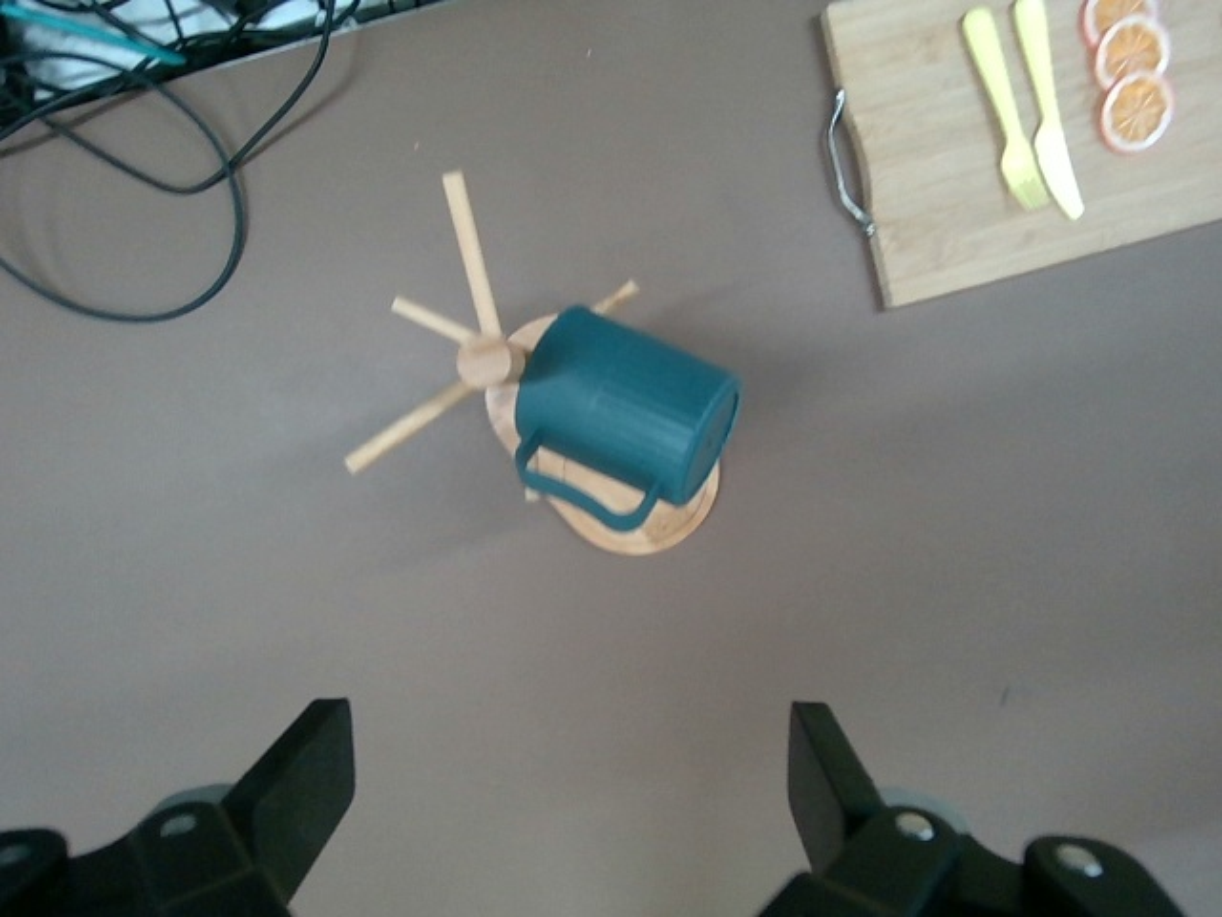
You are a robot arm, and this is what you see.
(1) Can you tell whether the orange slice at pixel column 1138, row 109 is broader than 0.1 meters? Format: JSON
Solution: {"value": false}
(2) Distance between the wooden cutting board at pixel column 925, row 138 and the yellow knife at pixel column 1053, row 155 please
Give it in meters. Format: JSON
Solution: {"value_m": 0.10}
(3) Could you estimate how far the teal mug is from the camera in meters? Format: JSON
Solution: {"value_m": 0.37}
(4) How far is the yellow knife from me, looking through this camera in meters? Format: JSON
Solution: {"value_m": 0.58}
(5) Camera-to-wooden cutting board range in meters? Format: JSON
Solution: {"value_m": 0.58}
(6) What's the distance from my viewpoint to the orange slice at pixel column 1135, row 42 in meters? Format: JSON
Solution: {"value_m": 0.57}
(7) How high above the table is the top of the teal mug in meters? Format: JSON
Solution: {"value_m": 0.26}
